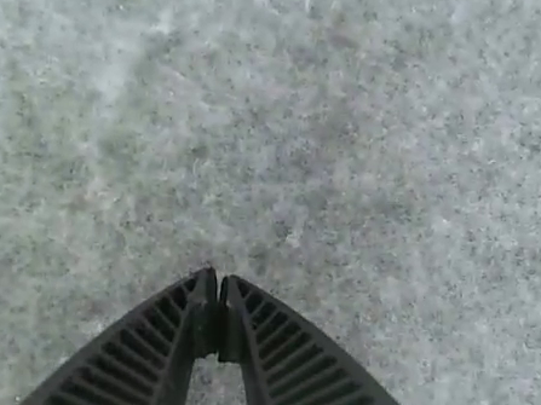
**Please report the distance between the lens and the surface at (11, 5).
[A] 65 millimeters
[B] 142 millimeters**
[B] 142 millimeters

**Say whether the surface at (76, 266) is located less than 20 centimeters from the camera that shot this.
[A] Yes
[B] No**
[A] Yes

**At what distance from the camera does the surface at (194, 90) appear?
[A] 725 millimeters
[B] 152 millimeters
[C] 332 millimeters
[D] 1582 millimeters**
[B] 152 millimeters

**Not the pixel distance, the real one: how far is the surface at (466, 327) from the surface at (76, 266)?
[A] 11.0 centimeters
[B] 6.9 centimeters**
[A] 11.0 centimeters

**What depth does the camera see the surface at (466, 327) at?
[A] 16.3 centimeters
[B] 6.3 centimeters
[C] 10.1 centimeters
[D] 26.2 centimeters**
[A] 16.3 centimeters

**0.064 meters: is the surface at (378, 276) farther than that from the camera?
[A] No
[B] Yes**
[B] Yes

